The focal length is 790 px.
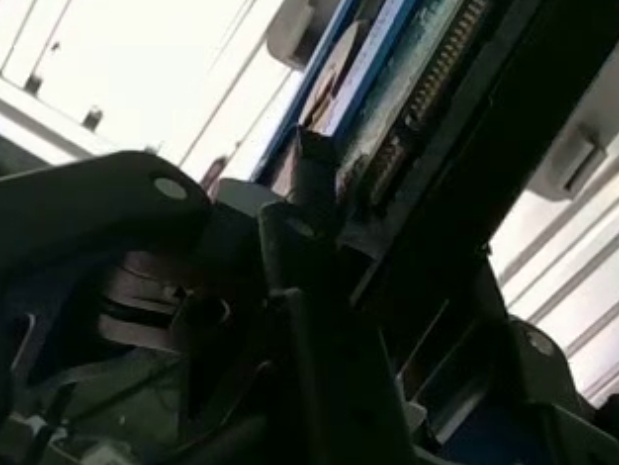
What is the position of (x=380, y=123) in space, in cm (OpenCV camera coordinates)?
(1.2, -1.8, 13.3)

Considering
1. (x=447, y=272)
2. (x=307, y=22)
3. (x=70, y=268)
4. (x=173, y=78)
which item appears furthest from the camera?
(x=173, y=78)

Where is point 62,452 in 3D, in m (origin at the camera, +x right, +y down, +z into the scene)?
(-0.568, 0.506, 1.794)

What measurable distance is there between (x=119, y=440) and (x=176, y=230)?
1.774 m

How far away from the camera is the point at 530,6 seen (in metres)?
0.106

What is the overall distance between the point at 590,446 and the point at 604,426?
0.023 m

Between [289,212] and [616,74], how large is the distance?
38.1 cm

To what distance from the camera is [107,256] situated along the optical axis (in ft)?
0.324

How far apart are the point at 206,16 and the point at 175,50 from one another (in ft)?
0.094

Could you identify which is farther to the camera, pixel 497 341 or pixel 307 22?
pixel 307 22

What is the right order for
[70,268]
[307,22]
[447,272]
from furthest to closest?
1. [307,22]
2. [447,272]
3. [70,268]

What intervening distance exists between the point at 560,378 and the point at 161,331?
0.059 metres

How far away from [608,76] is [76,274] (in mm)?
413

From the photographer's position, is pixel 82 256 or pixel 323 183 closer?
pixel 82 256

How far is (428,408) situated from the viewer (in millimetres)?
128

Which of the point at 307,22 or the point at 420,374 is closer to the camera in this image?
the point at 420,374

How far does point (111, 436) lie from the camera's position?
5.787 feet

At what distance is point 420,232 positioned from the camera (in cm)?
11.4

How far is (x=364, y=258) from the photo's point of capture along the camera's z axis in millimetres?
118

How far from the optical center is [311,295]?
9.9cm

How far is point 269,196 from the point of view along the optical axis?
0.421 feet

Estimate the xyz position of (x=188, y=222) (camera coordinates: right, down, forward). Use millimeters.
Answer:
(-16, -1, 108)

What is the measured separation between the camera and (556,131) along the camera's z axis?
0.109 meters
